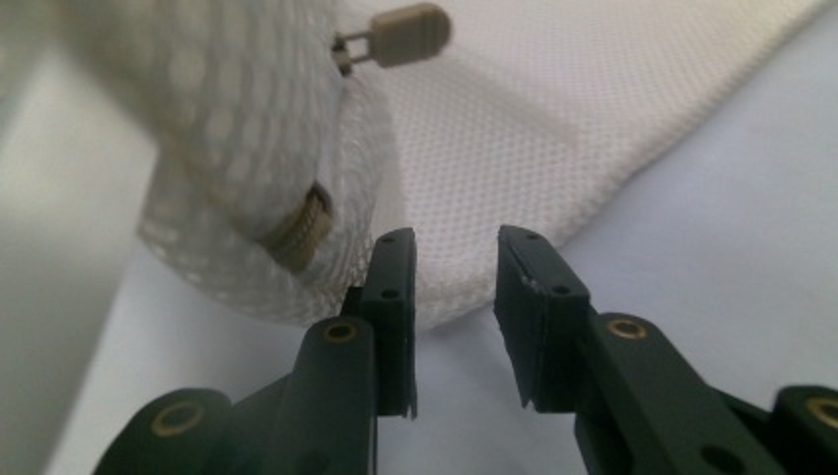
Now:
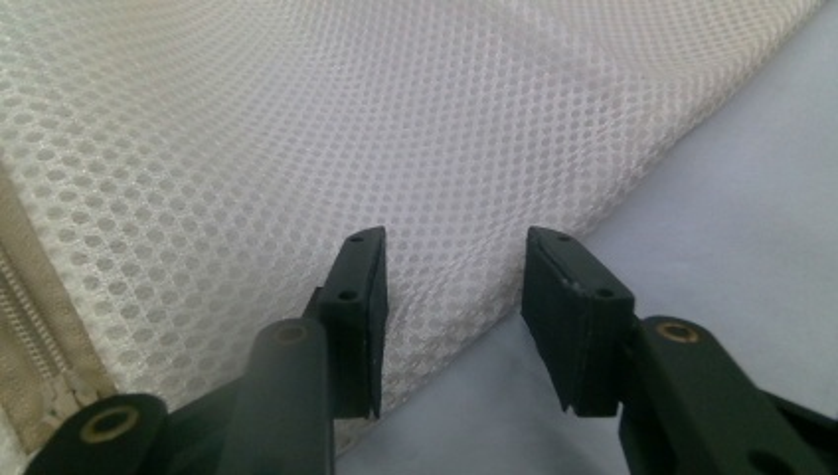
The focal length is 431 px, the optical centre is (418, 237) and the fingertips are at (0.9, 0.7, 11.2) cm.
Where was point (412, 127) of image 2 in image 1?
[410, 171]
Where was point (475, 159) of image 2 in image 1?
[460, 193]
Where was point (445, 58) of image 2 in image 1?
[439, 118]
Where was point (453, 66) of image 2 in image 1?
[445, 123]
